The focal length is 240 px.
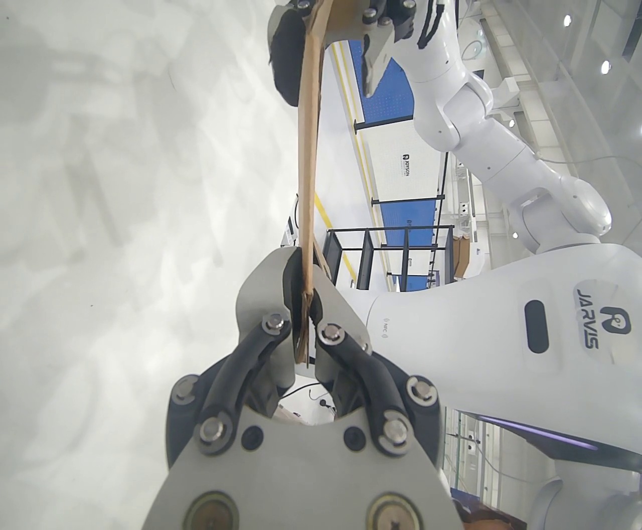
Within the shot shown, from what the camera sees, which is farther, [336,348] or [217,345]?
[217,345]

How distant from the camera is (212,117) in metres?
0.303

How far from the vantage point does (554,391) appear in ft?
0.837

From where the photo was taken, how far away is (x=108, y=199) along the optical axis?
0.199 meters

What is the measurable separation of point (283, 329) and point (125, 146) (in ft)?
0.784

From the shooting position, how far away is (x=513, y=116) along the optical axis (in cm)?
448.9

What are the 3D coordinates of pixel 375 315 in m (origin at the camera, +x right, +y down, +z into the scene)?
(0.136, 0.092, 0.471)

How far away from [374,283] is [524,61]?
524.2 cm

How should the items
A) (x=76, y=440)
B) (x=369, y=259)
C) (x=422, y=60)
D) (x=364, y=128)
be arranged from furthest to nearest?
(x=364, y=128) → (x=369, y=259) → (x=422, y=60) → (x=76, y=440)

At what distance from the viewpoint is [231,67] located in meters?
0.328

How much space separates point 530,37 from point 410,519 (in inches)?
280.44

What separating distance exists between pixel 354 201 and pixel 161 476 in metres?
3.318

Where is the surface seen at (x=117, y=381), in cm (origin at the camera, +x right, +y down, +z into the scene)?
(-17.1, 10.1, 20.7)

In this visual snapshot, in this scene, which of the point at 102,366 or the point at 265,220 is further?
the point at 265,220

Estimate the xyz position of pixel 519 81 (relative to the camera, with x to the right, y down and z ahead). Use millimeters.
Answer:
(4100, -3617, 4180)

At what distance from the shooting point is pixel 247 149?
1.229 ft

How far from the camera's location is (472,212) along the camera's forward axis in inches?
170.39

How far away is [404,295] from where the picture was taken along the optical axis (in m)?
0.485

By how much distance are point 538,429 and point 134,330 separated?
47.7 cm

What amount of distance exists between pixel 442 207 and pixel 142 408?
14.597ft

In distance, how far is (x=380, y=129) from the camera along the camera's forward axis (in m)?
3.041

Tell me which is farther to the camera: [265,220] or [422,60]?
[265,220]

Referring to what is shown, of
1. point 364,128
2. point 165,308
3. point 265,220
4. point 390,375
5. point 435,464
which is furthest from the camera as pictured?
point 364,128
